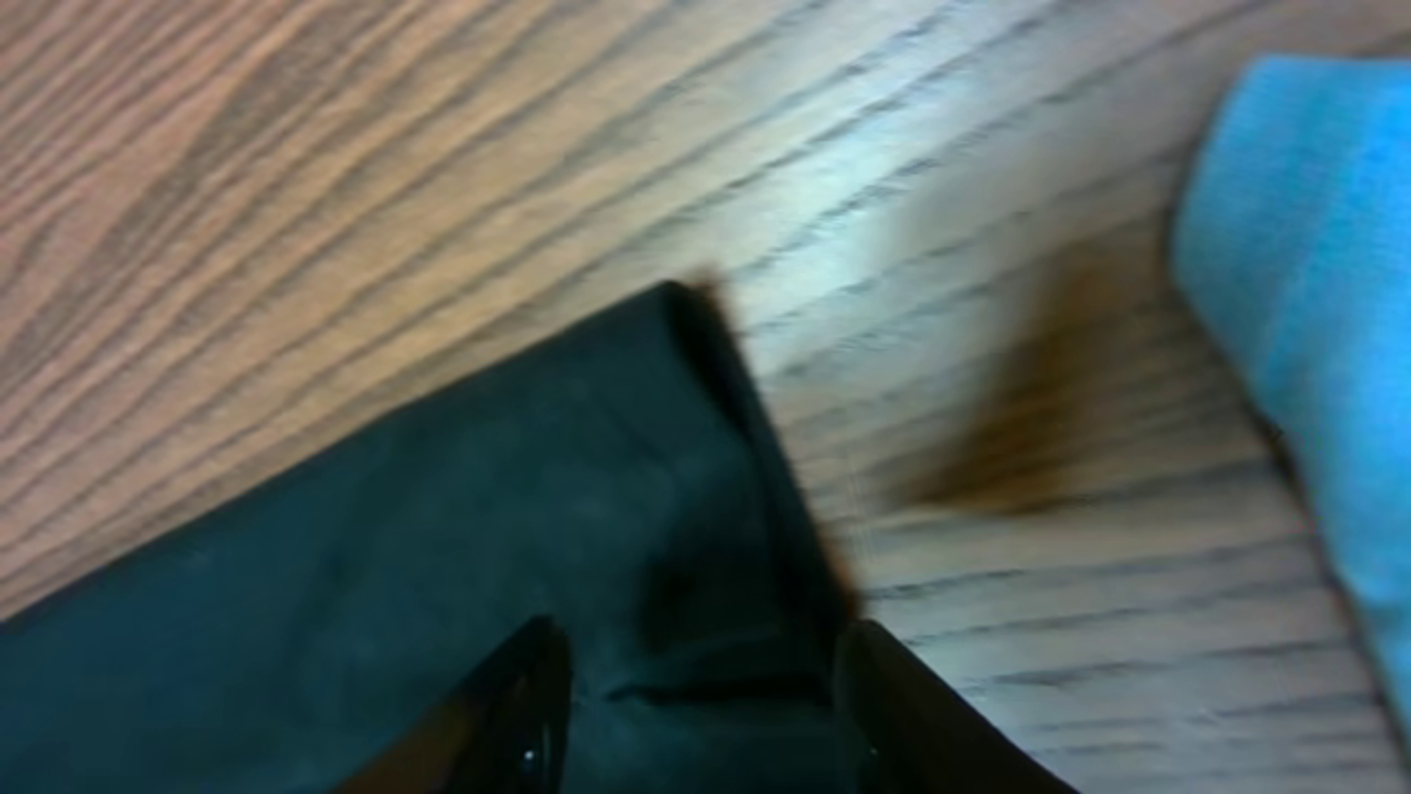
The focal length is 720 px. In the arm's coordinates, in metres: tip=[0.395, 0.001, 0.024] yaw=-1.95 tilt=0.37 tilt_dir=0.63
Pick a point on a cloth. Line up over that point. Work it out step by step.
Cloth: pixel (1295, 212)
Spot straight below the gripper: (755, 556)
Gap right in the picture ≈ 0.064 m
Gap up in the picture ≈ 0.059 m
Picture right, in the arm's axes = (cos(yaw), sin(yaw)) = (cos(-1.95), sin(-1.95)) = (-0.370, -0.929)
Picture up, in the arm's axes = (-sin(yaw), cos(yaw)) = (0.929, -0.370)
Move = gap right · picture right + gap up · picture up = 0.064 · (-0.370, -0.929) + 0.059 · (0.929, -0.370) = (0.031, -0.081) m
Target = tip + move = (0.395, 0.001) + (0.031, -0.081) = (0.426, -0.080) m
Length of the move = √(0.031² + (-0.081)²) = 0.087 m
Lined up to begin with (within 0.02 m)? 0.087 ≥ 0.02, so no
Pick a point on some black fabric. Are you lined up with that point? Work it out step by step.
Black fabric: pixel (569, 492)
Spot straight below the gripper: (755, 556)
Gap right in the picture ≈ -0.036 m
Gap up in the picture ≈ 0.007 m
Picture right, in the arm's axes = (cos(yaw), sin(yaw)) = (cos(-1.95), sin(-1.95)) = (-0.370, -0.929)
Picture up, in the arm's axes = (-sin(yaw), cos(yaw)) = (0.929, -0.370)
Move = gap right · picture right + gap up · picture up = -0.036 · (-0.370, -0.929) + 0.007 · (0.929, -0.370) = (0.020, 0.031) m
Target = tip + move = (0.395, 0.001) + (0.020, 0.031) = (0.415, 0.032) m
Length of the move = √(0.020² + 0.031²) = 0.037 m
Lined up (within 0.02 m)? 0.037 ≥ 0.02, so no
